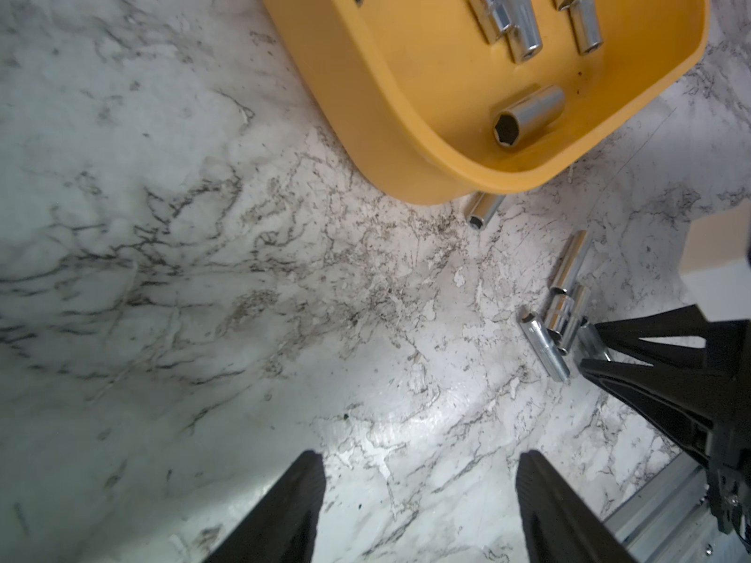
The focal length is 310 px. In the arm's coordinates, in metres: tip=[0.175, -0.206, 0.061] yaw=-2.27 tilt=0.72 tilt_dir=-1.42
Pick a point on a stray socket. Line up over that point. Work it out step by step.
Stray socket: pixel (484, 215)
Spot straight below the gripper: (356, 413)
Offset right in the picture ≈ 0.065 m
Offset up in the picture ≈ 0.089 m
Picture right, in the arm's axes = (cos(yaw), sin(yaw)) = (cos(-2.27), sin(-2.27)) = (-0.644, -0.765)
Picture up, in the arm's axes = (-sin(yaw), cos(yaw)) = (0.765, -0.644)
Move = offset right × picture right + offset up × picture up = 0.065 × (-0.644, -0.765) + 0.089 × (0.765, -0.644) = (0.026, -0.107) m
Goal = tip + move = (0.175, -0.206) + (0.026, -0.107) = (0.201, -0.313) m
Length of the move = √(0.026² + (-0.107)²) = 0.110 m
Already lined up (within 0.02 m)? 0.110 ≥ 0.02, so no
